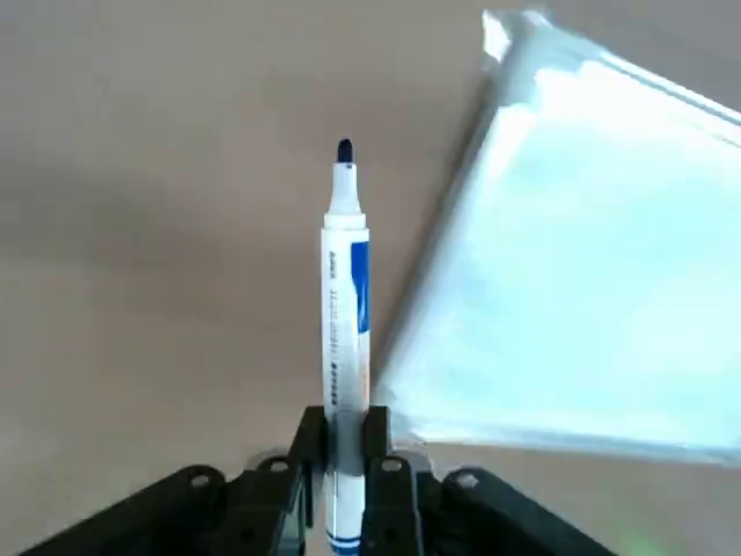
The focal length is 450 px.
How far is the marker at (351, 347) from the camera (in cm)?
13.7
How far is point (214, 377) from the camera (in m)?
0.317
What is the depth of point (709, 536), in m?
0.619
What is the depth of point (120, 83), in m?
0.219
